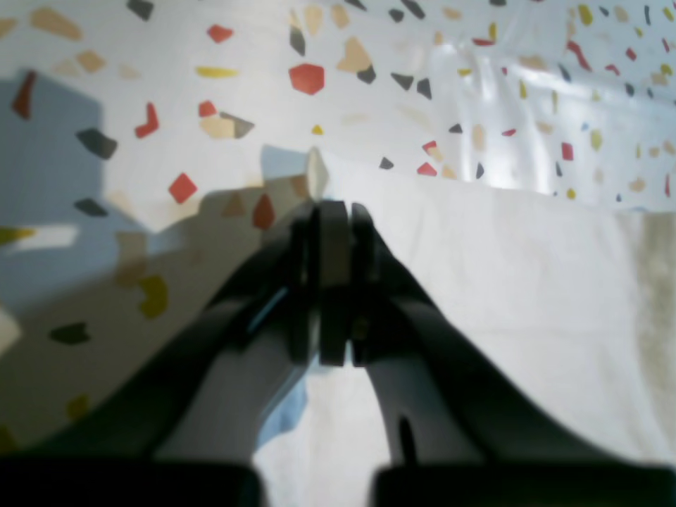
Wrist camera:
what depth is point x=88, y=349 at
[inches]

4.1

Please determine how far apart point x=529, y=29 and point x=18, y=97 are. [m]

0.216

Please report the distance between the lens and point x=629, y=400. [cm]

19.7

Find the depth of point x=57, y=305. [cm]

10.2

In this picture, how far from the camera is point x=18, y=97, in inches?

4.1

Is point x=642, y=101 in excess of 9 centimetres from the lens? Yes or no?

yes

